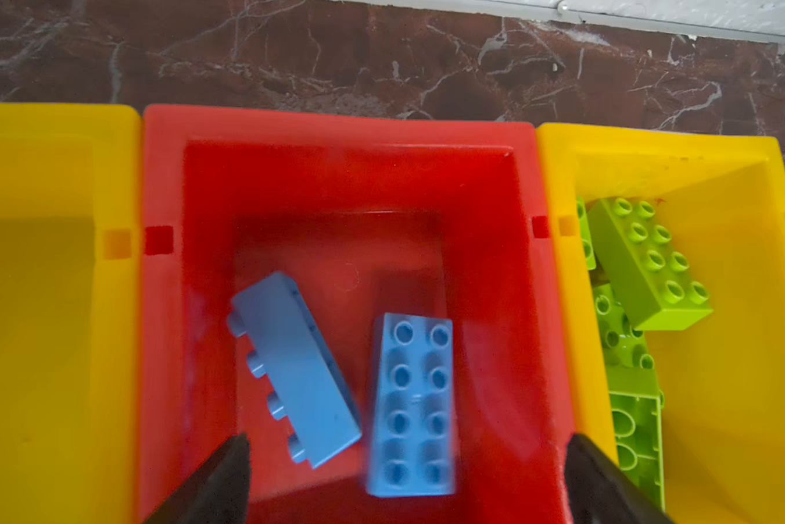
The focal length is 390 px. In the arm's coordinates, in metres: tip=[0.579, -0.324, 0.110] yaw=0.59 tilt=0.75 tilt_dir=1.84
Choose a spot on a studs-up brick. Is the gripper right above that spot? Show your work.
Studs-up brick: at (413, 401)
Going straight down, the gripper lands at: (367, 415)
Gap right in the picture ≈ 0.019 m
Gap up in the picture ≈ 0.004 m
Picture right, in the arm's axes = (cos(yaw), sin(yaw)) = (cos(0.59), sin(0.59)) = (0.831, 0.556)
Picture up, in the arm's axes = (-sin(yaw), cos(yaw)) = (-0.556, 0.831)
Move = gap right × picture right + gap up × picture up = 0.019 × (0.831, 0.556) + 0.004 × (-0.556, 0.831) = (0.014, 0.014) m
Target = tip + move = (0.579, -0.324) + (0.014, 0.014) = (0.593, -0.310) m
Distance to move = √(0.014² + 0.014²) = 0.01980 m
Lined up (within 0.02 m)? 0.01980 < 0.02, so yes
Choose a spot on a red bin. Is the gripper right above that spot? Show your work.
Red bin: at (333, 130)
Going straight down, the gripper lands at: (367, 415)
Gap right in the picture ≈ -0.019 m
Gap up in the picture ≈ 0.083 m
Picture right, in the arm's axes = (cos(yaw), sin(yaw)) = (cos(0.59), sin(0.59)) = (0.831, 0.556)
Picture up, in the arm's axes = (-sin(yaw), cos(yaw)) = (-0.556, 0.831)
Move = gap right × picture right + gap up × picture up = -0.019 × (0.831, 0.556) + 0.083 × (-0.556, 0.831) = (-0.062, 0.058) m
Target = tip + move = (0.579, -0.324) + (-0.062, 0.058) = (0.517, -0.266) m
Distance to move = √((-0.062)² + 0.058²) = 0.085 m
Lined up (within 0.02 m)? 0.085 ≥ 0.02, so no
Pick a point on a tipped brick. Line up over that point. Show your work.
Tipped brick: at (297, 367)
Going straight down, the gripper lands at: (367, 415)
Gap right in the picture ≈ -0.026 m
Gap up in the picture ≈ 0.017 m
Picture right, in the arm's axes = (cos(yaw), sin(yaw)) = (cos(0.59), sin(0.59)) = (0.831, 0.556)
Picture up, in the arm's axes = (-sin(yaw), cos(yaw)) = (-0.556, 0.831)
Move = gap right × picture right + gap up × picture up = -0.026 × (0.831, 0.556) + 0.017 × (-0.556, 0.831) = (-0.031, 0.000) m
Target = tip + move = (0.579, -0.324) + (-0.031, 0.000) = (0.548, -0.324) m
Distance to move = √((-0.031)² + 0.000²) = 0.031 m
Already lined up (within 0.02 m)? 0.031 ≥ 0.02, so no
